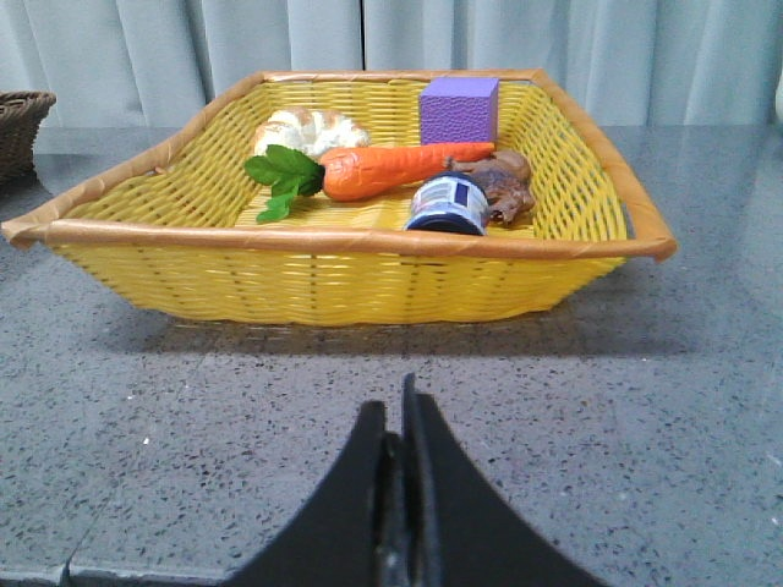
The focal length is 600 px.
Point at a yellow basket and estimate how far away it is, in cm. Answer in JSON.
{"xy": [344, 275], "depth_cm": 26.4}
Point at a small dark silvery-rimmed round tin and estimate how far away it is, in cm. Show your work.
Pixel: (449, 203)
Edges: (412, 199), (488, 205)
Span in the image = √((488 − 412)² + (205 − 199)²) = 76 px
True span ≈ 4.4 cm
Distance from the camera = focal length × true span / span in the image = 600 × 4.4 / 76 = 34.7 cm
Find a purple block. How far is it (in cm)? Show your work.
Pixel: (459, 110)
Edges: (420, 111), (497, 111)
Span in the image = 497 − 420 = 77 px
True span ≈ 6.4 cm
Distance from the camera = focal length × true span / span in the image = 600 × 6.4 / 77 = 49.9 cm
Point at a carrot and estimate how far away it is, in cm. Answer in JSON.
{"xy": [398, 169], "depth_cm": 45.7}
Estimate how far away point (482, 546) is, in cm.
6.7
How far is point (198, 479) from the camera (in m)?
0.221
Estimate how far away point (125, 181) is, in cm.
35.5
